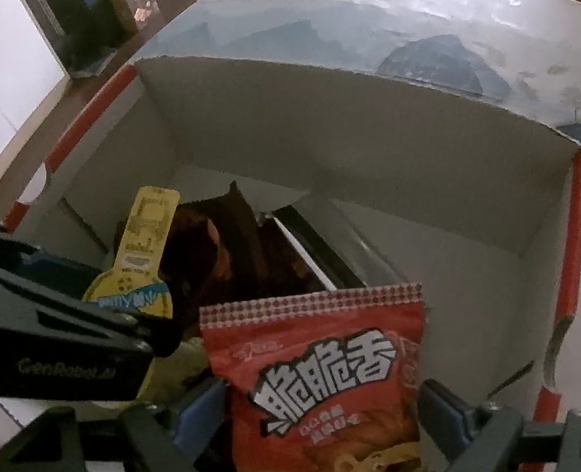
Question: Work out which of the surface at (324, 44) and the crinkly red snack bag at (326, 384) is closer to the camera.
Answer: Of the surface at (324, 44) and the crinkly red snack bag at (326, 384), the lower depth value goes to the crinkly red snack bag at (326, 384).

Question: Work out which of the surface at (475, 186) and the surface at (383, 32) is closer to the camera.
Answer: Of the surface at (475, 186) and the surface at (383, 32), the lower depth value goes to the surface at (475, 186).

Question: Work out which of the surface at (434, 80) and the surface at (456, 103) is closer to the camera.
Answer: Of the surface at (434, 80) and the surface at (456, 103), the lower depth value goes to the surface at (456, 103).

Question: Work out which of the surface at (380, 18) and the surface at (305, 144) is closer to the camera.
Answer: Of the surface at (380, 18) and the surface at (305, 144), the lower depth value goes to the surface at (305, 144).

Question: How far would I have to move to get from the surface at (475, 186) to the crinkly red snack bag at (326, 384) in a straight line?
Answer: The Euclidean distance from the surface at (475, 186) to the crinkly red snack bag at (326, 384) measures 5.3 inches.

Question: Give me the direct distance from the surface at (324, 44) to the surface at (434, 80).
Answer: The actual distance between the surface at (324, 44) and the surface at (434, 80) is close to 5.0 inches.

